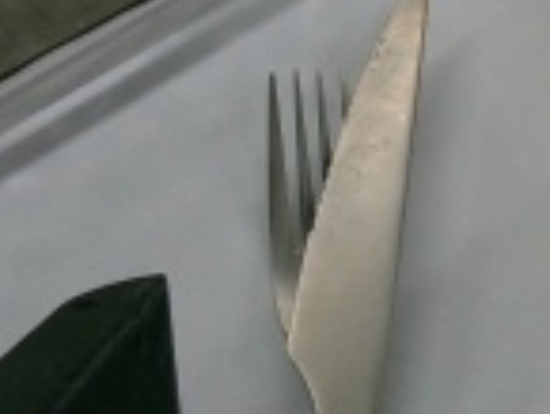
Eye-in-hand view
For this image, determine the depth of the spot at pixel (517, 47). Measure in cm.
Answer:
22
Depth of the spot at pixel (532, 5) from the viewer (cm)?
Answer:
22
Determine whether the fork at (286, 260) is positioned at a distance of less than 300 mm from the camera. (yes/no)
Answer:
Yes
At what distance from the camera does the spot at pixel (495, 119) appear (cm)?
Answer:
21
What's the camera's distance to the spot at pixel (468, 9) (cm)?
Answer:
22
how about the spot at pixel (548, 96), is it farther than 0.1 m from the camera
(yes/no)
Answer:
Yes
